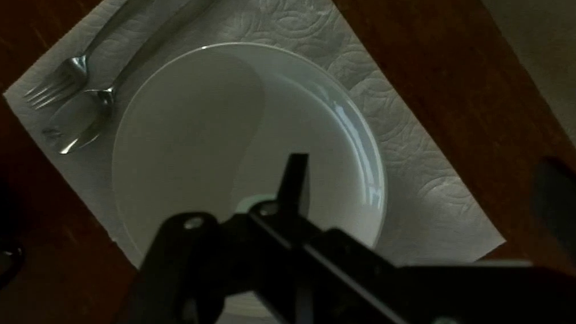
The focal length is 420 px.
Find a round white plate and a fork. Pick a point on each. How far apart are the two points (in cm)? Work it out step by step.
Round white plate: pixel (239, 105), depth: about 33.2 cm
Fork: pixel (65, 81), depth: about 35.6 cm
Difference across the image: about 15.6 cm
Depth difference = 35.6 - 33.2 = 2.4 cm
Distance = sqrt(difference across the image^2 + depth difference^2) = sqrt(15.6^2 + 2.4^2) = 15.8 cm
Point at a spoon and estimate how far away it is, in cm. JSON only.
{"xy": [80, 119], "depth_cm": 34.7}
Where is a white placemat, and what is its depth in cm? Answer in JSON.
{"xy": [275, 11], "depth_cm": 32.7}
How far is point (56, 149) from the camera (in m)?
0.34
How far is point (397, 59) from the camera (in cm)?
32.3
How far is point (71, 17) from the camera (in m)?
0.35
